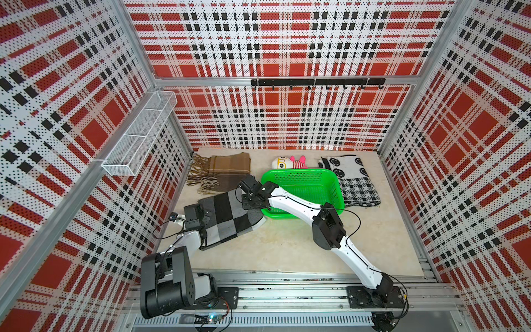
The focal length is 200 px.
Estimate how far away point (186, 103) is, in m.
1.02
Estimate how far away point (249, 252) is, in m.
0.87
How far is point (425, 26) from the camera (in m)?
0.77
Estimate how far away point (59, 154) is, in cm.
52.6
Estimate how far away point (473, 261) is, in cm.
69.8
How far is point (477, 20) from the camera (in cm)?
67.6
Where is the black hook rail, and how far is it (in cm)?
(307, 82), 90.3 cm
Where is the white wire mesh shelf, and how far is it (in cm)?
(121, 160), 68.9 cm
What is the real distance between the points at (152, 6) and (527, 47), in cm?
115.6
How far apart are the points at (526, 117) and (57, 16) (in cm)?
126.9
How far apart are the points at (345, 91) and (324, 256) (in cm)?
77.0
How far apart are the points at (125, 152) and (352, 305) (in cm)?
97.3
